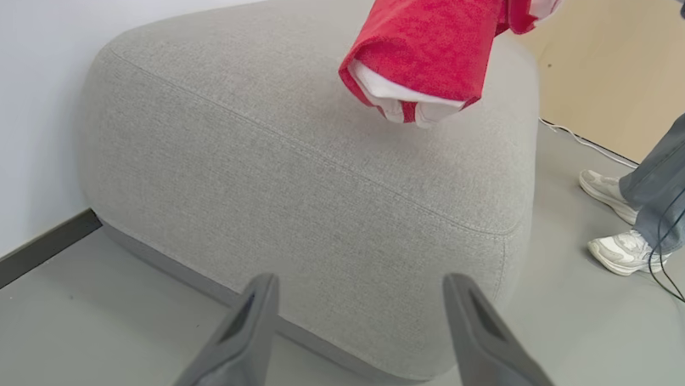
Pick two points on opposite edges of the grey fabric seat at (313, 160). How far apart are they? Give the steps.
Physical size ≈ 51.8 cm
Edges: (87, 77), (527, 239)
Size in the image = √((527 - 87)² + (239 - 77)²) = 469 px
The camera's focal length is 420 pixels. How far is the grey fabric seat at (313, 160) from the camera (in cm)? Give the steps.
Depth = focal length × physical size / size in the image = 420 × 51.8 / 469 = 46.4 cm
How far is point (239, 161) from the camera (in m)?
0.43
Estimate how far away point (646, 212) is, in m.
1.08
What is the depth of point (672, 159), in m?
1.09
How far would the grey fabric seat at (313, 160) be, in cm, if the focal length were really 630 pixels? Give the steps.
Depth = focal length × physical size / size in the image = 630 × 51.8 / 469 = 69.6 cm
